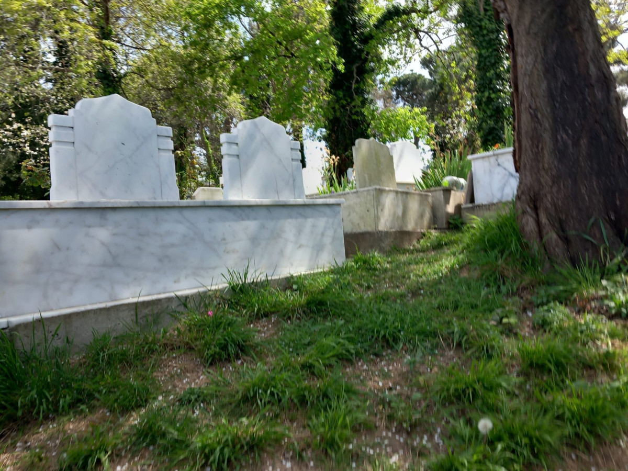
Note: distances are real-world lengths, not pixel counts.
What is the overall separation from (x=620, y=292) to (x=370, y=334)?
180 cm

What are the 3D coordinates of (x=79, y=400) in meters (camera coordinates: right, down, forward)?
(-1.42, 1.00, 2.62)

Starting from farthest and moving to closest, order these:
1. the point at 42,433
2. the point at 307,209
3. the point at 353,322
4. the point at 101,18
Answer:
the point at 101,18 > the point at 307,209 > the point at 353,322 > the point at 42,433

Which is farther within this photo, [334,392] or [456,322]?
[456,322]

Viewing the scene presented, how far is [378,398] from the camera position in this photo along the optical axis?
2539mm

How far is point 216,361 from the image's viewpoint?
3.07 m

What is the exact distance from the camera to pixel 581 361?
8.19 feet

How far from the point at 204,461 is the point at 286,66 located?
40.7 feet

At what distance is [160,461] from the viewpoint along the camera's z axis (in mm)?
2094

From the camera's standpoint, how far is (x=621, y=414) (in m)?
2.03

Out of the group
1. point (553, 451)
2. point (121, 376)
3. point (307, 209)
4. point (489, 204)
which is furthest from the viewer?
point (489, 204)

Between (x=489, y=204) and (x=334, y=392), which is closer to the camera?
(x=334, y=392)

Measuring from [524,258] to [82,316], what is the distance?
376 cm

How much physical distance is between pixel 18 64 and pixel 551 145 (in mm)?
12787

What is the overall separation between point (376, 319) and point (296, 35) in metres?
10.7

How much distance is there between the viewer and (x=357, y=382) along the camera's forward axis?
2701 mm

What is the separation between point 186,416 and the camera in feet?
7.82

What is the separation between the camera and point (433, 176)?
8289 millimetres

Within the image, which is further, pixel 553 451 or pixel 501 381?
pixel 501 381

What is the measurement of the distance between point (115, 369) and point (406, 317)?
2136 millimetres

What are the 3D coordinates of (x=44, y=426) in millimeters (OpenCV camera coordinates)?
(-1497, 1064, 2402)

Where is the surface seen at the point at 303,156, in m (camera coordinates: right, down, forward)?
(-0.41, -3.02, 16.56)

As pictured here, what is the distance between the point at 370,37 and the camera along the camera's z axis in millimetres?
11492
